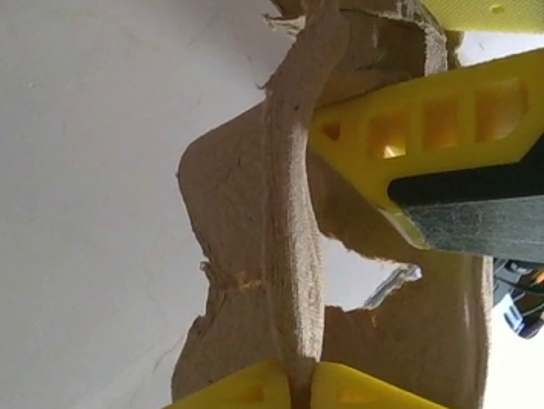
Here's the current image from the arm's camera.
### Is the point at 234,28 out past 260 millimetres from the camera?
Yes.

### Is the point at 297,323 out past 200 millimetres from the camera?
No.

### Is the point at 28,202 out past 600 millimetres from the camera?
No.

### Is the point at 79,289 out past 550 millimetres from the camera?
No.

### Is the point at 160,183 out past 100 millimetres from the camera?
Yes.

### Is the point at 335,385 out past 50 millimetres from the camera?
Yes.

